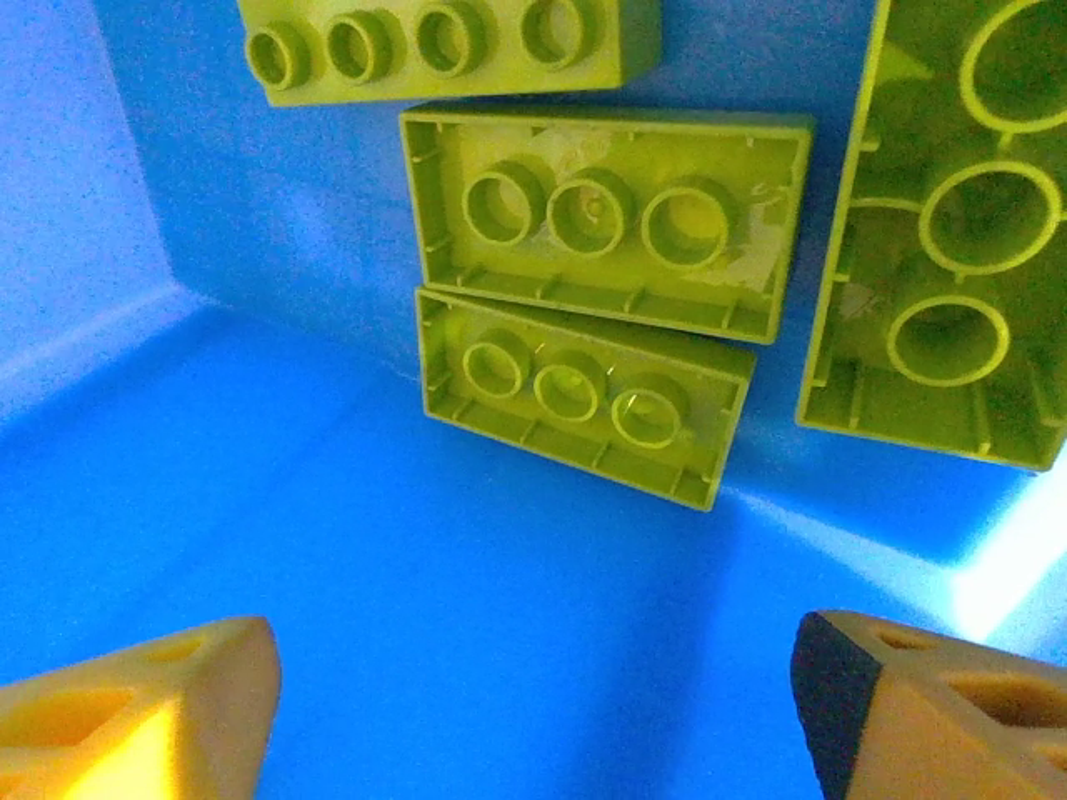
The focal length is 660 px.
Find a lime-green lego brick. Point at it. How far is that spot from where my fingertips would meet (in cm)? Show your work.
Where the fingertips would meet: at (536, 649), depth ≈ 9.3 cm
Lime-green lego brick: at (312, 50), depth ≈ 10.1 cm
Ahead = object depth - fingertip depth = 10.1 - 9.3 = 0.8 cm
Right of the fingertips ≈ -3.5 cm
Down from the fingertips ≈ -9.0 cm
Straight-line distance = √(ahead² + right² + down²) = √(0.8² + (-3.5)² + (-9.0)²) = 9.7 cm
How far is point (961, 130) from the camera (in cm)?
7.9
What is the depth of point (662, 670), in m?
0.108
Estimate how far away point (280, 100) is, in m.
0.109
